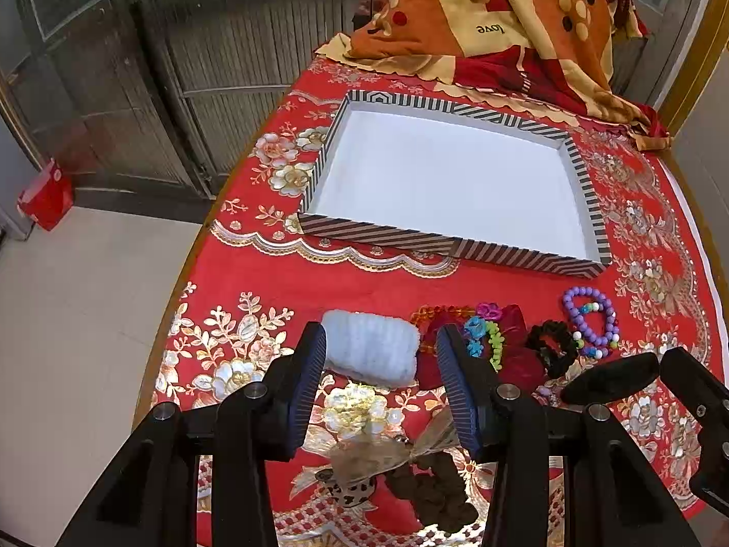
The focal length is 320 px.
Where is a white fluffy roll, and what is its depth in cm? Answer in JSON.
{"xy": [373, 349], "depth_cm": 22.7}
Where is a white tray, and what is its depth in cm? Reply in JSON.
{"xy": [413, 172], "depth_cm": 36.4}
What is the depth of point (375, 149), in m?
0.382
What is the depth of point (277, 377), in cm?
8.5
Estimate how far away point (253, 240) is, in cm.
31.0
